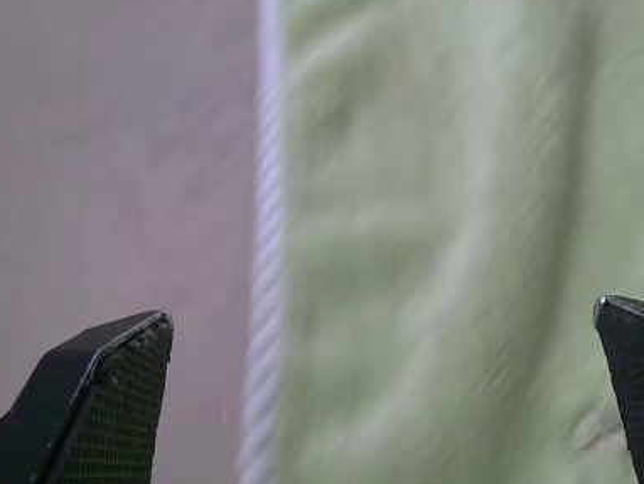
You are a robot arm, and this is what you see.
At what distance from the camera does point (x=498, y=32) appear?
Options: 12.3 centimeters | 24.7 centimeters
=> 24.7 centimeters
I'd like the distance from the camera to point (x=86, y=282).
Options: 5.2 centimeters | 22.2 centimeters | 10.7 centimeters | 46.0 centimeters
=> 22.2 centimeters
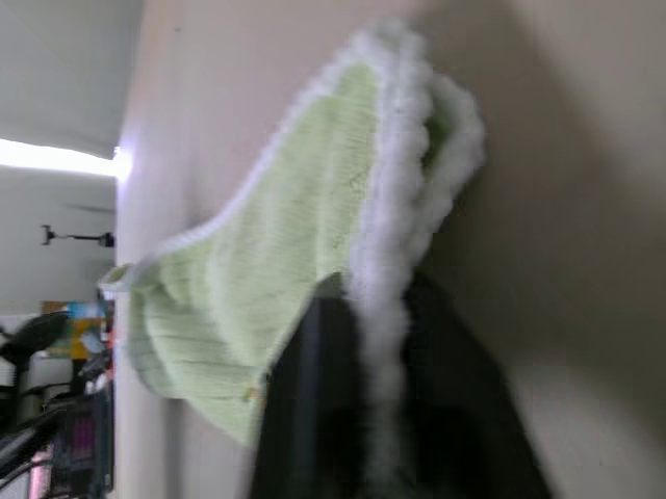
At what distance from the camera does point (x=266, y=273) appear?
Options: 6.8 centimeters | 14.8 centimeters | 10.0 centimeters
=> 14.8 centimeters
I'd like the distance from the camera to point (x=315, y=93).
Options: 41.3 centimeters | 12.6 centimeters | 22.9 centimeters
=> 12.6 centimeters
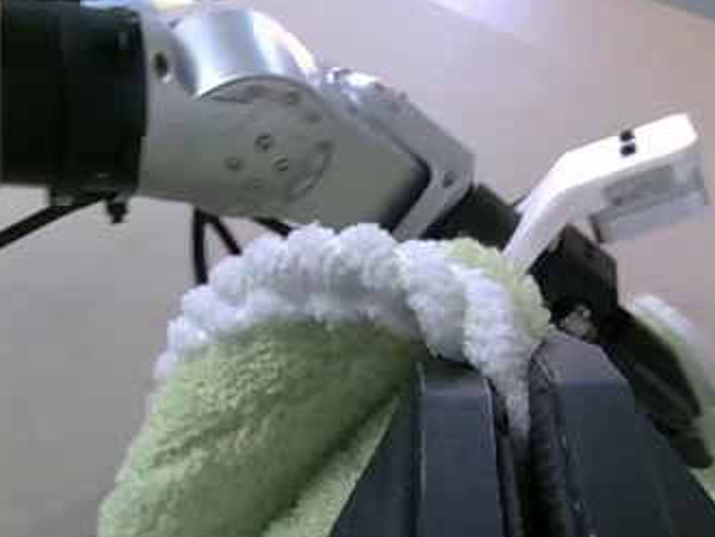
At what distance from the camera does point (x=341, y=525) appear?
Options: 0.7 centimeters | 3.2 centimeters | 1.5 centimeters | 6.9 centimeters
=> 6.9 centimeters
I'd like the distance from the camera to point (x=655, y=224).
Options: 18.1 centimeters | 29.0 centimeters
=> 29.0 centimeters
